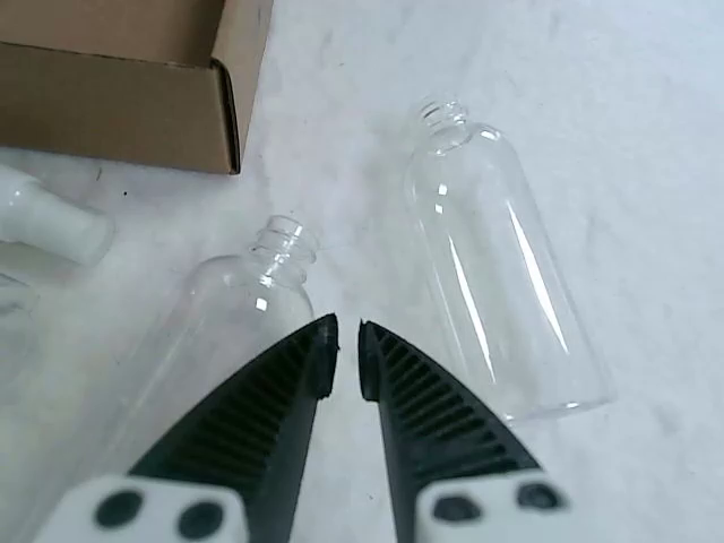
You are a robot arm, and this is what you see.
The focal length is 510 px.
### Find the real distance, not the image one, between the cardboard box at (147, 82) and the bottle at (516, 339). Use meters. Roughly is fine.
Around 0.15 m, point to point.

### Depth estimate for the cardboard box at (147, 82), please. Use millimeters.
It's about 144 mm away.

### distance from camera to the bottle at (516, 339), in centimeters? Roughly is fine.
19 cm from the camera.

